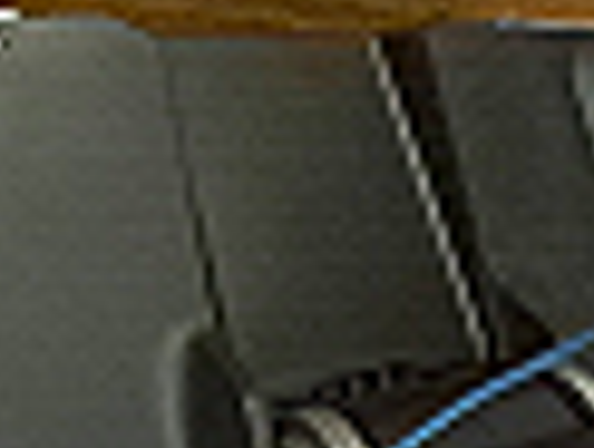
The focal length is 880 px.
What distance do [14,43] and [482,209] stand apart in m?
0.304

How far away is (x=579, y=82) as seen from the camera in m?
0.653

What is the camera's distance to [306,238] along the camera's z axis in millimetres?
559

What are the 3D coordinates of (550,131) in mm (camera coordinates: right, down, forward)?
(182, -66, 629)

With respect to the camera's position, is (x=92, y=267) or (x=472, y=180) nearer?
(x=92, y=267)

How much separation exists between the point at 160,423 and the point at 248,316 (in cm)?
9.3

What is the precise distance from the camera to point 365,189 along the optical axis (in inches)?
23.32

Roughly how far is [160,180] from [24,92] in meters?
0.086

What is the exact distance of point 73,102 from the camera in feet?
1.614

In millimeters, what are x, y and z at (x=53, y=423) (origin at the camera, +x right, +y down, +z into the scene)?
(-119, 98, 438)

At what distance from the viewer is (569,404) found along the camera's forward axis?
1.486 ft

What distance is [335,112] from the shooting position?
608 mm

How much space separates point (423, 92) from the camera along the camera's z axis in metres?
0.612

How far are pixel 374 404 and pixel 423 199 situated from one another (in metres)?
0.211

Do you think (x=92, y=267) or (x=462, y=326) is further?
(x=462, y=326)

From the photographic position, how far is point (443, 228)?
0.598m

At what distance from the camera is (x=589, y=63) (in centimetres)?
66.1

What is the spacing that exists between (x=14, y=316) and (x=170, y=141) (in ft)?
0.426

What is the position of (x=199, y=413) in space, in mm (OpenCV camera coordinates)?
(-49, 97, 455)
